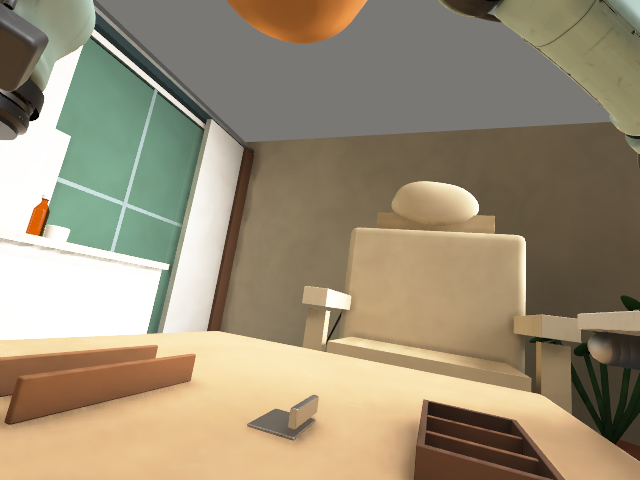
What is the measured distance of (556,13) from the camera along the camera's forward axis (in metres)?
0.297

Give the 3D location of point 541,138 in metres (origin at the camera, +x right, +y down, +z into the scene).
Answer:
(2.012, -0.922, 2.898)

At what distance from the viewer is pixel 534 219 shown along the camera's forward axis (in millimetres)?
2763

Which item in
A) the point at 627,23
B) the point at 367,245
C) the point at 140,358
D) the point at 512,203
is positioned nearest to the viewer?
the point at 627,23

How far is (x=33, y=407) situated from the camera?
0.259m

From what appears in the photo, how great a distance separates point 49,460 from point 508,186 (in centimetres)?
334.3

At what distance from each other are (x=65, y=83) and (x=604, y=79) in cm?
265.4

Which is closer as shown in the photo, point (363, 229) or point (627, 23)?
point (627, 23)

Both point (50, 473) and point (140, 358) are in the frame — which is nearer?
point (50, 473)

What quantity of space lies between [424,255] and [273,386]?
65.57 inches

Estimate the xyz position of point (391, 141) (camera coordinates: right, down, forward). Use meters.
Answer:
(0.758, -1.044, 3.382)

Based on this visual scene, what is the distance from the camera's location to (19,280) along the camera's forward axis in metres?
1.046

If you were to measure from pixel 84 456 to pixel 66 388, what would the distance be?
0.090m

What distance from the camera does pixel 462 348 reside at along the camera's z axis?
1.776 metres

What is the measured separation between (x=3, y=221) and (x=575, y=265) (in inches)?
154.30

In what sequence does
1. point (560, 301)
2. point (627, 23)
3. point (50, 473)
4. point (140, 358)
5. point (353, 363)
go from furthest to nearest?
point (560, 301) > point (353, 363) > point (140, 358) > point (627, 23) > point (50, 473)

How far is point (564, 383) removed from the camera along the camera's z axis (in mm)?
1255

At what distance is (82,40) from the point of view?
22.6 centimetres

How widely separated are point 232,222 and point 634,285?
3637mm

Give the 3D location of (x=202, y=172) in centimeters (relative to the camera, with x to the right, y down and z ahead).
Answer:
(-117.3, -67.4, 318.4)

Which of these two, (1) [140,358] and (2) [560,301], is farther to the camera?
(2) [560,301]

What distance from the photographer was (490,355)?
1725mm

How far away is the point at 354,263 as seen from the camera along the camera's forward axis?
6.877 feet
